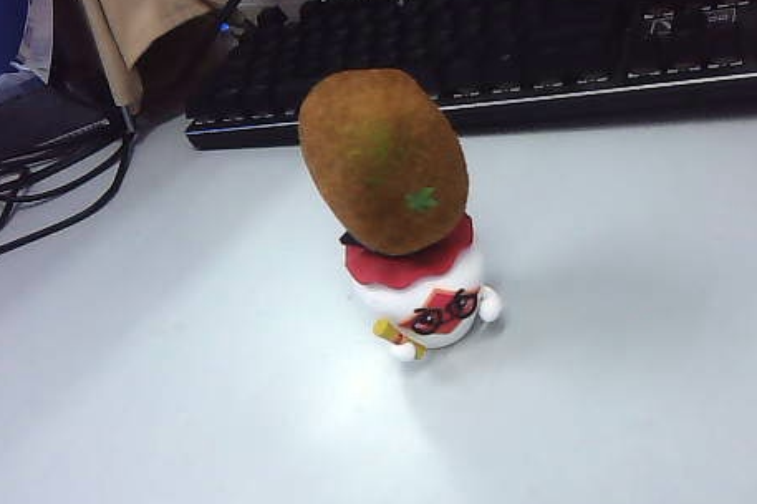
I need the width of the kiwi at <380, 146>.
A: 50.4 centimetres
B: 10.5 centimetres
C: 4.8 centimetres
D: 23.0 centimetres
C
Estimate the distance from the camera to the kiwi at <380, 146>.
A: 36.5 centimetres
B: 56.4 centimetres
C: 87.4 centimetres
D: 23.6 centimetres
D
